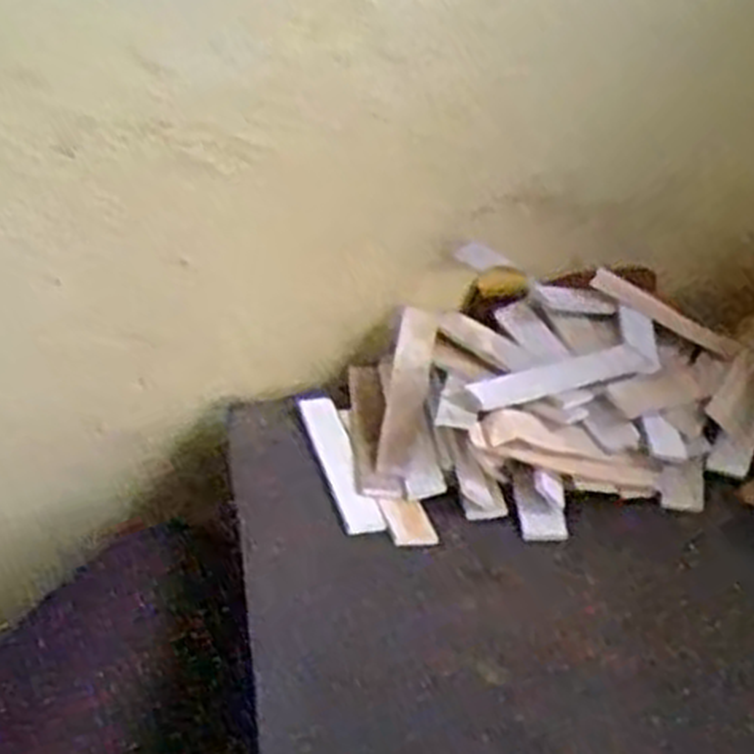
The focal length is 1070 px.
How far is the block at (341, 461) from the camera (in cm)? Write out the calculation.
Edges: (314, 398), (368, 533)
Actual size ~ 7.9 cm
Size in pixels = sqrt((368 - 314)**2 + (533 - 398)**2) = 145 px
Distance from the camera = focal length * actual size / size in pixels = 1070 * 7.9 / 145 = 58.3 cm
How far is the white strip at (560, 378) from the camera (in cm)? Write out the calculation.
Edges: (468, 401), (640, 356)
Actual size ~ 9.4 cm
Size in pixels = sqrt((640 - 468)**2 + (401 - 356)**2) = 178 px
Distance from the camera = focal length * actual size / size in pixels = 1070 * 9.4 / 178 = 56.5 cm
